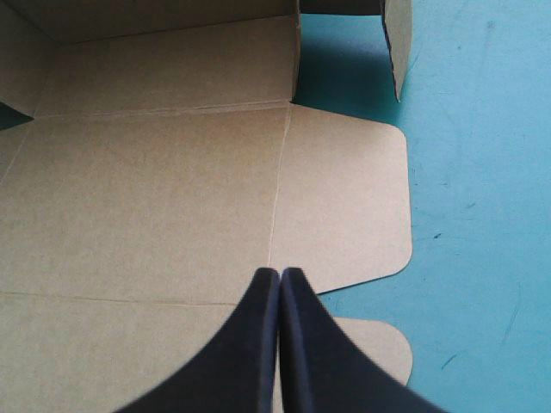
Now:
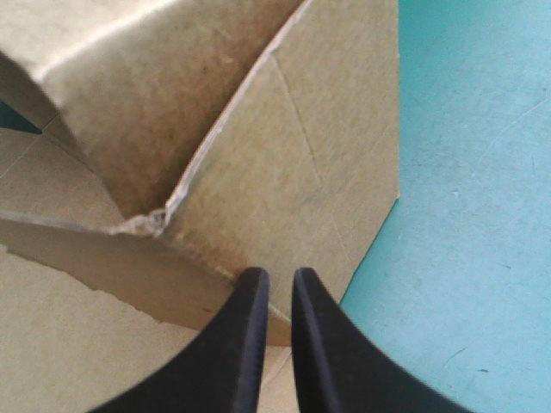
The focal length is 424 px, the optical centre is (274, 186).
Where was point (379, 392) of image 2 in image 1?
on the gripper
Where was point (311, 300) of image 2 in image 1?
on the gripper
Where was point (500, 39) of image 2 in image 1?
out of view
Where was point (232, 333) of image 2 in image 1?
on the gripper
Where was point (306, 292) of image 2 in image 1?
on the gripper
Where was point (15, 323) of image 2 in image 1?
[63, 220]
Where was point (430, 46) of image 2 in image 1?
out of view
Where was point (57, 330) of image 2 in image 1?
[99, 211]
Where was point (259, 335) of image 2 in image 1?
on the gripper
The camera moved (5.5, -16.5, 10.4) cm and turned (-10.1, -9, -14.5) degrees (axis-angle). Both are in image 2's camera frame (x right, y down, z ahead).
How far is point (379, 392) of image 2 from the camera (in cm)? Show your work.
Same point in image 1: it moves with the camera, so can't triangulate
Estimated depth ≈ 6.5 cm
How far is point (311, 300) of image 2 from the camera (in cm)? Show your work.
Same point in image 1: it moves with the camera, so can't triangulate
Estimated depth ≈ 9.8 cm
